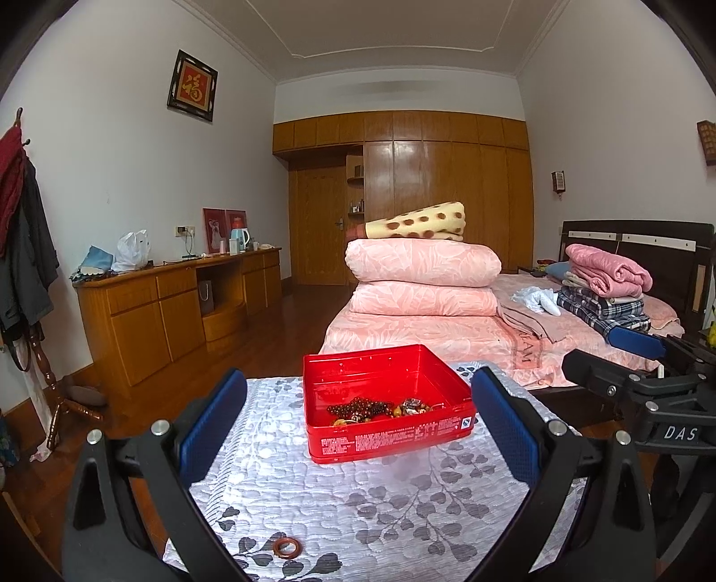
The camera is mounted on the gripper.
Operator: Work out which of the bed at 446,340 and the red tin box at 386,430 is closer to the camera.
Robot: the red tin box
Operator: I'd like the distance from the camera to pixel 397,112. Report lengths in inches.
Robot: 123.2 in
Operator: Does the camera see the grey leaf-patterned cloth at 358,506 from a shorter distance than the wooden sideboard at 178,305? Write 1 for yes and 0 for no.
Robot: 1
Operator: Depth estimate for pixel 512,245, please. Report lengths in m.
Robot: 3.254 m
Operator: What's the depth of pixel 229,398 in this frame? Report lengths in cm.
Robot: 9.3 cm
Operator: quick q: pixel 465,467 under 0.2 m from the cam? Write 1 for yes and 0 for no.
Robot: 0
